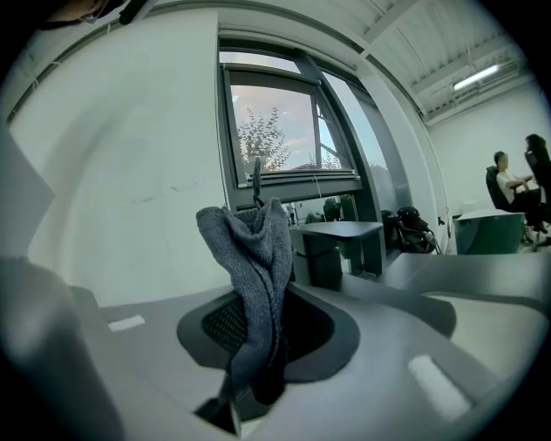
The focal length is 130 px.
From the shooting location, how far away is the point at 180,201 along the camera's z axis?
0.16m

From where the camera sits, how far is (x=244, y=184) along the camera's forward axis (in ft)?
1.55

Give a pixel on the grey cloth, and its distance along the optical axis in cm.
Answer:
(252, 249), 7.9 cm

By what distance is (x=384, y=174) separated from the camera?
1.07 m

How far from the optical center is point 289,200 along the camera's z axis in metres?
0.55

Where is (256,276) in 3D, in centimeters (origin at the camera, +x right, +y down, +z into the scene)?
(-1.1, 3.4, 7.6)

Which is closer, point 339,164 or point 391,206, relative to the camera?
point 339,164

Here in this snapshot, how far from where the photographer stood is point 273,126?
609 millimetres

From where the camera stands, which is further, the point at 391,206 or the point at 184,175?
the point at 391,206

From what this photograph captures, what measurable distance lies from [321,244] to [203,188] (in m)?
0.17

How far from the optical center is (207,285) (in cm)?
16.6

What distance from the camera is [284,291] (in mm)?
86

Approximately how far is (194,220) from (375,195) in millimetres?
899

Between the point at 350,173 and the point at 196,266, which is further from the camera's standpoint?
the point at 350,173

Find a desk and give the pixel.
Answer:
(483, 227)

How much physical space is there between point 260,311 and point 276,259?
0.04m

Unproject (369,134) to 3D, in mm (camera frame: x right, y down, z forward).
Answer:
(949, -859, 1018)

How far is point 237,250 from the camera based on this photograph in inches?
3.09

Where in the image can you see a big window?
(270,127)

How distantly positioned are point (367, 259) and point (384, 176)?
904 mm
